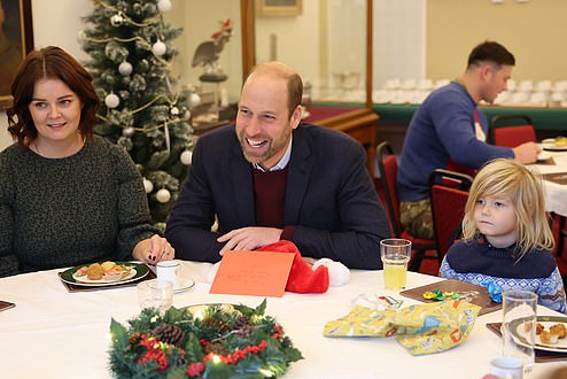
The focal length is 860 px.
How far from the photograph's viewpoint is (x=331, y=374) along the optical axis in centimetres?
191

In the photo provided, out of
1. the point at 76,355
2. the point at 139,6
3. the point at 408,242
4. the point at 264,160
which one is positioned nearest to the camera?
the point at 76,355

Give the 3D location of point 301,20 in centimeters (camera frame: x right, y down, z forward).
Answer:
(14, -130, 657)

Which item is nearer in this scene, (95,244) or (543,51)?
(95,244)

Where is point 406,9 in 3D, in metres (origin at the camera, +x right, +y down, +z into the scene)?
(1.27, -1.85, 8.80)

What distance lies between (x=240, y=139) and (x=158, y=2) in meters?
2.16

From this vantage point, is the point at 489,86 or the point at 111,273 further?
the point at 489,86

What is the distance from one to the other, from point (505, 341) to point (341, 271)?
71cm

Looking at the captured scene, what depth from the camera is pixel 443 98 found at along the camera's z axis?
4.97 m

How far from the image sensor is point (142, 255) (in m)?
2.96

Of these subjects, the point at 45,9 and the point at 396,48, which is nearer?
the point at 45,9

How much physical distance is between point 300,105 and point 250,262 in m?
0.81

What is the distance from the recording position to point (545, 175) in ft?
15.0

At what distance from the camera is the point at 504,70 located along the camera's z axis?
5307 mm

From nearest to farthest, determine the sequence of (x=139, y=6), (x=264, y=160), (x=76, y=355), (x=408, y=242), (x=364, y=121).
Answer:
(x=76, y=355), (x=408, y=242), (x=264, y=160), (x=139, y=6), (x=364, y=121)

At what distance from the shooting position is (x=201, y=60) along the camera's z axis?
5680 mm

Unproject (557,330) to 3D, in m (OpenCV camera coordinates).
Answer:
(0.67, 0.34, 2.09)

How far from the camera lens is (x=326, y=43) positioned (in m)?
7.14

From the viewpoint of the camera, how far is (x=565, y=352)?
2003 millimetres

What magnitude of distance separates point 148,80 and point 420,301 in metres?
3.00

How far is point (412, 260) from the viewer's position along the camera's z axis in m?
4.71

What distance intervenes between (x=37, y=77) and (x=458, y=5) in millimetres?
6286

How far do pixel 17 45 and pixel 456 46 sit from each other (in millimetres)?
5021
